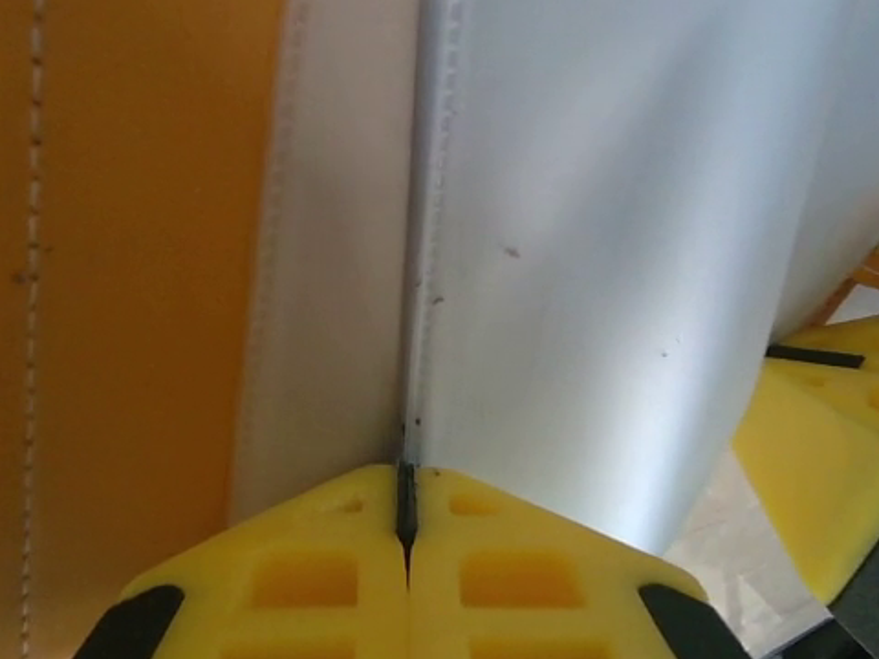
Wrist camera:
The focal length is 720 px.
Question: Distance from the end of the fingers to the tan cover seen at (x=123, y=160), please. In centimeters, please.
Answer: around 5.6cm

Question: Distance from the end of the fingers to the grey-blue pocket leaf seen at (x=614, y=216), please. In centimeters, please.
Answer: around 4.8cm

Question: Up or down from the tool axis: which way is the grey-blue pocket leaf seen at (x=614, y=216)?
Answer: up

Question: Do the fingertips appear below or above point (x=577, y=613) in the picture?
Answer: above

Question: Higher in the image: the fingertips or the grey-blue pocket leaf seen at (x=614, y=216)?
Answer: the grey-blue pocket leaf seen at (x=614, y=216)

